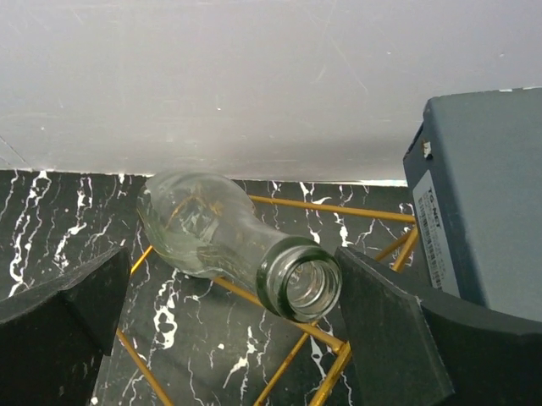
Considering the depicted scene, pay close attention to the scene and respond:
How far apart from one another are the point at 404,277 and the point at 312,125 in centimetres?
28.2

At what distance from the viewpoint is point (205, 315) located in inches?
15.24

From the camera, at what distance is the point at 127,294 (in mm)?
390

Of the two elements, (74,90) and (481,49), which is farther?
(74,90)

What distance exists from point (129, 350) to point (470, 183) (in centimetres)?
35.9

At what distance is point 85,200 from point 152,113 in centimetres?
16.2

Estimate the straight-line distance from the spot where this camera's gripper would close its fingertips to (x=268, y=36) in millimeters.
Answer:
196

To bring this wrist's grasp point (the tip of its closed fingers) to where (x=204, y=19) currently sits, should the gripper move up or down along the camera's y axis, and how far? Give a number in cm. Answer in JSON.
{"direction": "up", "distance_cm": 15.3}

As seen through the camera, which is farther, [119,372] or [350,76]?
[119,372]

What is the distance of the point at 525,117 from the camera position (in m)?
0.12

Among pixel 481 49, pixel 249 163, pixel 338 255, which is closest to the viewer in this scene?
pixel 338 255

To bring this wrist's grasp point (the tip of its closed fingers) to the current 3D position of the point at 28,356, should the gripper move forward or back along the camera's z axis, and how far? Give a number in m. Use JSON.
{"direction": "back", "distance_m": 0.076}

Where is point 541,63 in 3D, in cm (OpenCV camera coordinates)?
(21.1, -11.0, 30.8)

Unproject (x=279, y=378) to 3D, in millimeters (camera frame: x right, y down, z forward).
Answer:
(8, 176, 366)

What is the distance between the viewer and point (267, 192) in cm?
45.0

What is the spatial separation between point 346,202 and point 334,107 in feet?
0.45

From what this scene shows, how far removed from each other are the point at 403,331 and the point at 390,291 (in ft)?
0.04

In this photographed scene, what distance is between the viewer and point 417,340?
0.08 meters

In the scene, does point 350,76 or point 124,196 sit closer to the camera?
point 350,76

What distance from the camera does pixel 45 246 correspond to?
0.41 metres

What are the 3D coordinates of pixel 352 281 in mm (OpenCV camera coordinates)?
(27, 27, 128)

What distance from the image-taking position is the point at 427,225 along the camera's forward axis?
0.468 ft

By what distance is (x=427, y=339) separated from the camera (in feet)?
0.27

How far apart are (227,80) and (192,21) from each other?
2.44 inches

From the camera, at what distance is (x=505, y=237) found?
110 millimetres

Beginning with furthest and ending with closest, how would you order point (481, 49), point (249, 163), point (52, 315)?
1. point (249, 163)
2. point (481, 49)
3. point (52, 315)

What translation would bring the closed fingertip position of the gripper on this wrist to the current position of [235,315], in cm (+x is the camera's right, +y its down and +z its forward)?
(-1.7, 10.1, 24.1)
